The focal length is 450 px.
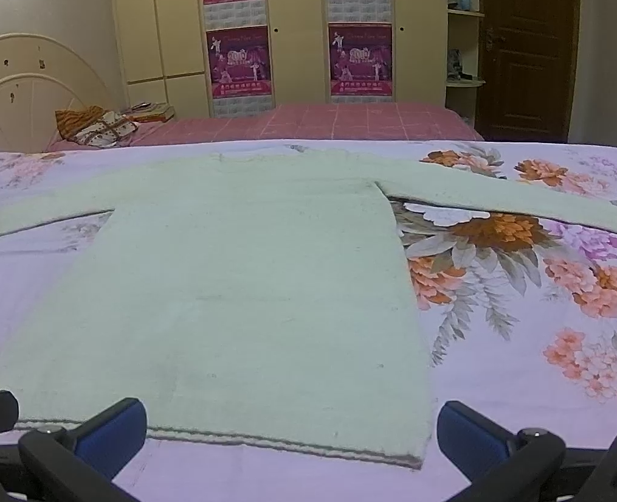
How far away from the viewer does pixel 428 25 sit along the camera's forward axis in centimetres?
258.1

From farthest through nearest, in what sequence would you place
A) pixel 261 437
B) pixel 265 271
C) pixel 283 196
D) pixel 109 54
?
pixel 109 54, pixel 283 196, pixel 265 271, pixel 261 437

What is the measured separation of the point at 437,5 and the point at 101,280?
2.810 meters

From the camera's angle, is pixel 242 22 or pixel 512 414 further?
pixel 242 22

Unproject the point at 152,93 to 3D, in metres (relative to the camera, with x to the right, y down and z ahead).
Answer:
(-1.038, -1.089, 2.828)

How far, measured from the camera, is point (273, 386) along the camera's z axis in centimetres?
31.8

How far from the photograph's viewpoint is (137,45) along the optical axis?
265.8cm

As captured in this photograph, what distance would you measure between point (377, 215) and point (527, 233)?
18.9cm

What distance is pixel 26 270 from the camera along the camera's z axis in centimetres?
48.7

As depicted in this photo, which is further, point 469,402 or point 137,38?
point 137,38

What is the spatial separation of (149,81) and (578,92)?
3.287 metres

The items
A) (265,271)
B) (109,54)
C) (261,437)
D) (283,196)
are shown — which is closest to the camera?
(261,437)

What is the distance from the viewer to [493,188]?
62.3 centimetres

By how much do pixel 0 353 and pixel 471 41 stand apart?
3.469m

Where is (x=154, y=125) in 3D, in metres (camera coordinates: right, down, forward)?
(-0.871, -0.734, 2.437)

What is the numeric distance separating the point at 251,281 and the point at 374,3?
266.8 cm

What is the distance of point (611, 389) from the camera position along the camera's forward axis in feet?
0.967

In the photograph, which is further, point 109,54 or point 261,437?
point 109,54

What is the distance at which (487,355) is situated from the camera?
0.343m

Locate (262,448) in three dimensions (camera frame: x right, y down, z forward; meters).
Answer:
(-0.029, 0.126, 0.272)

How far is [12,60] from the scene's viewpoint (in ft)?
5.144

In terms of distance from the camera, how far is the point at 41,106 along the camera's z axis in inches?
71.96

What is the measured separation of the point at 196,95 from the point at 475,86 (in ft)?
6.304
